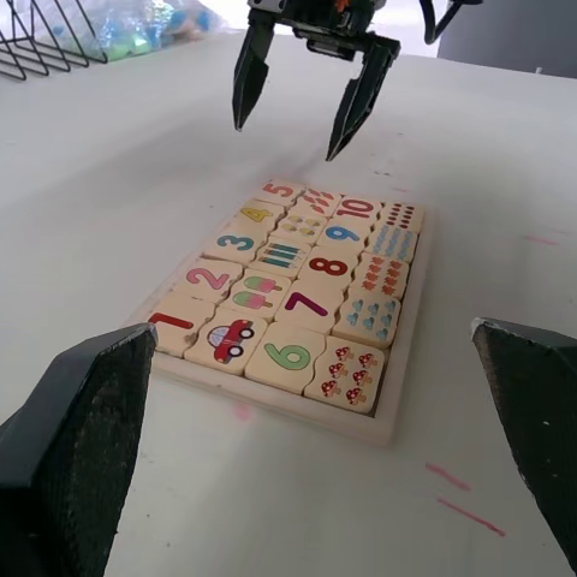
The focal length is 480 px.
Using the camera axes x right, y down, z forward, what are the x, y, z coordinates of the number tile in m?
(0.008, 0.027, 0.210)
